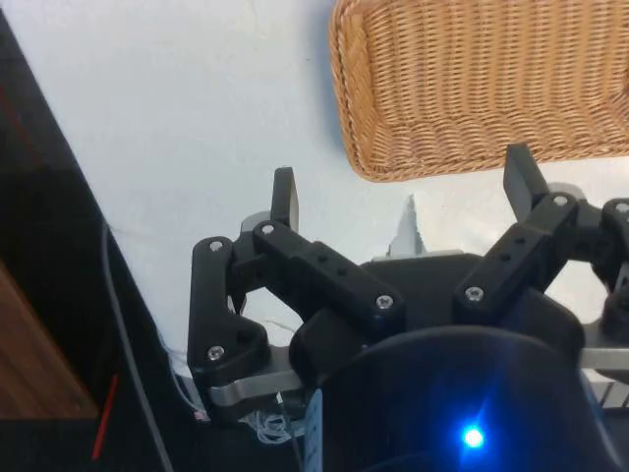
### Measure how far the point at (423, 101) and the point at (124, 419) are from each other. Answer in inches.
My estimate is 35.0 inches.

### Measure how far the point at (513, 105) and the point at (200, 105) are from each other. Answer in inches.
My estimate is 12.3 inches.

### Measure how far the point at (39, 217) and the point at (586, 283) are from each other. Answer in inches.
My estimate is 57.4 inches.

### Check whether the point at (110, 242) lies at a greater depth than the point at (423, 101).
yes

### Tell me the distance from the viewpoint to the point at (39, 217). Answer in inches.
The depth is 66.9 inches.

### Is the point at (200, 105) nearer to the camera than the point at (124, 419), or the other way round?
Going with the point at (200, 105).

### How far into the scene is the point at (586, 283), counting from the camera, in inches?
The depth is 31.1 inches.

